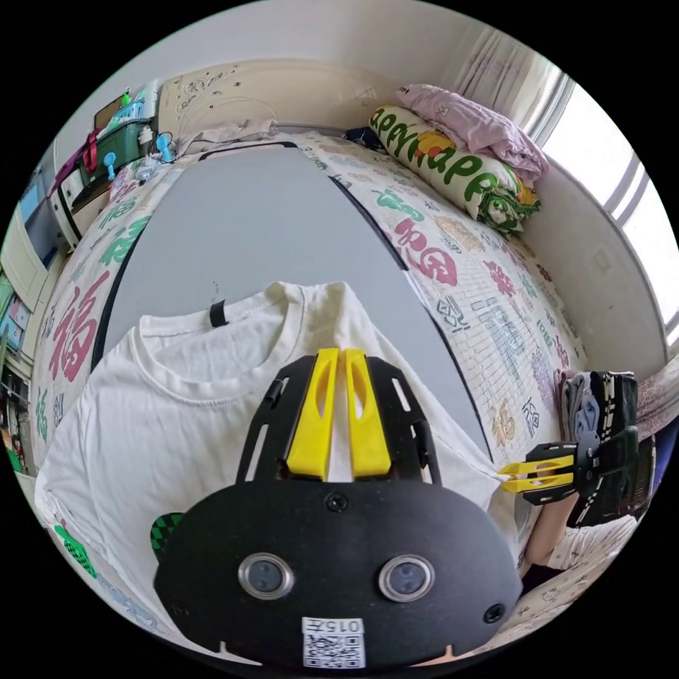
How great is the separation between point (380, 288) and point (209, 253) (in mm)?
327

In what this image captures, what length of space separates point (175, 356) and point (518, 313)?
0.857 metres

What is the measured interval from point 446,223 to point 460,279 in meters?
0.368

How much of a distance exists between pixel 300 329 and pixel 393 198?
666 millimetres

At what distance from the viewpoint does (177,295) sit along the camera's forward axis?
25.3cm

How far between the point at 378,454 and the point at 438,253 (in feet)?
1.876

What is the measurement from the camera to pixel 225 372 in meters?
0.222

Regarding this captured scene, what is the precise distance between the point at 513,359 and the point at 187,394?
0.650 metres

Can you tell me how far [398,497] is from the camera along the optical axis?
0.046 meters

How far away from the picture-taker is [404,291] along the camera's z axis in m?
0.348

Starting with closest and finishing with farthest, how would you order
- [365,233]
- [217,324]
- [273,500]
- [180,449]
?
1. [273,500]
2. [180,449]
3. [217,324]
4. [365,233]

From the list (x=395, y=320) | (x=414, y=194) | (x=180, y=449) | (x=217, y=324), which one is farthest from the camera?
(x=414, y=194)

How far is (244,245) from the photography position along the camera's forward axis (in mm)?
324

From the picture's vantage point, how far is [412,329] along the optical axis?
12.17 inches

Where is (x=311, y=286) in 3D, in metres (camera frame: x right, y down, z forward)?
(-0.045, -0.091, 0.292)

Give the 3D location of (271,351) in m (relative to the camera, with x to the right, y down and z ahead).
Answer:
(-0.089, 0.007, 0.245)

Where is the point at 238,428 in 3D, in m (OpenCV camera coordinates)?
(-0.120, 0.095, 0.201)

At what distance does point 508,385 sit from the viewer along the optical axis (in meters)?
0.340

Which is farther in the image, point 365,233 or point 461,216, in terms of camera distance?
point 461,216

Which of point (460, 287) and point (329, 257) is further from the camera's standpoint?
point (460, 287)

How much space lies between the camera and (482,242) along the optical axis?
66.1 centimetres

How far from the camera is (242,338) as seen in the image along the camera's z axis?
242mm

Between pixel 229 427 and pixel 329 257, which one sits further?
pixel 329 257
